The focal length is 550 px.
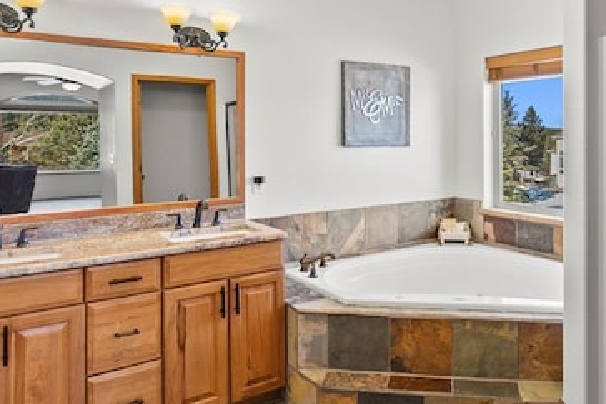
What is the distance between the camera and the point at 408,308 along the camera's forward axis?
272cm

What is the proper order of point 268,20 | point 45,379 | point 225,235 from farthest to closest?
point 268,20 → point 225,235 → point 45,379

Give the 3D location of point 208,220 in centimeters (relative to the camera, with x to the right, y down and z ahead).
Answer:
(-54, 11, 339)

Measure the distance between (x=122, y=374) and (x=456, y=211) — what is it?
283 centimetres

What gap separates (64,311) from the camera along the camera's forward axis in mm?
2492

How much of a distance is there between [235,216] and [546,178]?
7.36 feet

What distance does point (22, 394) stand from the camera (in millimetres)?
2409

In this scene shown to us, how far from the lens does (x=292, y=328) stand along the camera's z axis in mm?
2951

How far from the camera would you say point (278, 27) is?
3.64 metres

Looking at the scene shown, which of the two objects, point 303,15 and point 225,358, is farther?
point 303,15

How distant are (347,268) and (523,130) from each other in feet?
5.69

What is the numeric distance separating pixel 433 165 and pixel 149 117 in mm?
2206

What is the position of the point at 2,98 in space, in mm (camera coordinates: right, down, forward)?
(-1446, -503, 2939)

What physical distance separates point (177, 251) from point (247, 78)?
1.33m

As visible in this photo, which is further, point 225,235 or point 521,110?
point 521,110

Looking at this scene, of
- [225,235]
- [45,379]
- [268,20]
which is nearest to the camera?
[45,379]

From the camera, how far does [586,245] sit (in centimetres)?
228

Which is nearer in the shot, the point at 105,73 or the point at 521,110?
the point at 105,73

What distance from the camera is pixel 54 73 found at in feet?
9.94

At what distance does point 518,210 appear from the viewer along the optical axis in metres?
4.03

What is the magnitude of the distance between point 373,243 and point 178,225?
147 centimetres

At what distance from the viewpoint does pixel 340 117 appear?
12.9ft

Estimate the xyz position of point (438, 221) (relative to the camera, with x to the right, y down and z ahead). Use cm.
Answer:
(111, 16, 435)
